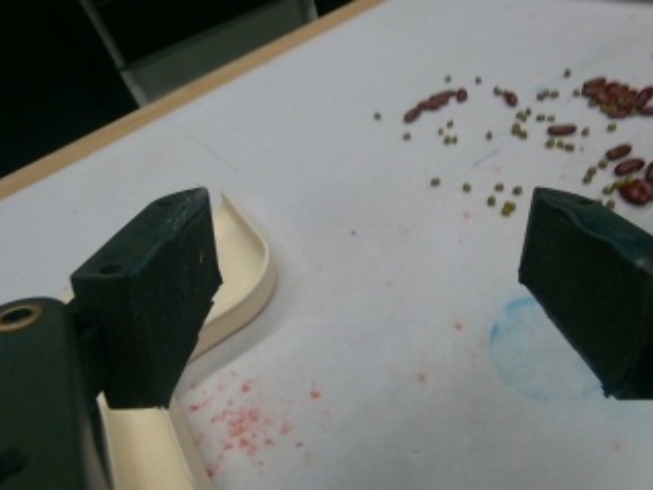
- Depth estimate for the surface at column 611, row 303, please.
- The camera is 8.0 cm from the surface at column 611, row 303.
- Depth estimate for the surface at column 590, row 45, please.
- The camera is 33.8 cm from the surface at column 590, row 45.
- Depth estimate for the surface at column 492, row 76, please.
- The camera is 34.0 cm from the surface at column 492, row 76.
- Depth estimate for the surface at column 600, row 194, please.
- The camera is 22.7 cm from the surface at column 600, row 194.
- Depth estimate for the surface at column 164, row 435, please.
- The camera is 17.7 cm from the surface at column 164, row 435.
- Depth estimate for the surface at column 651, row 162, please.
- The camera is 23.5 cm from the surface at column 651, row 162.
